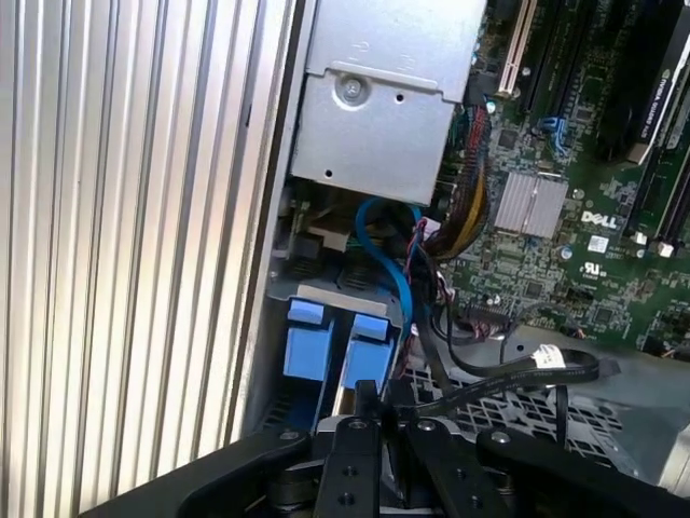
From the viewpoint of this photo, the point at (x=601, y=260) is 0.320 m away.
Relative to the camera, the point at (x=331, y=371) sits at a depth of 0.236 m.
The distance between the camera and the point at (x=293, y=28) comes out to 0.169 m.
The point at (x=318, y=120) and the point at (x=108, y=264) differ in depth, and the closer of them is the point at (x=318, y=120).
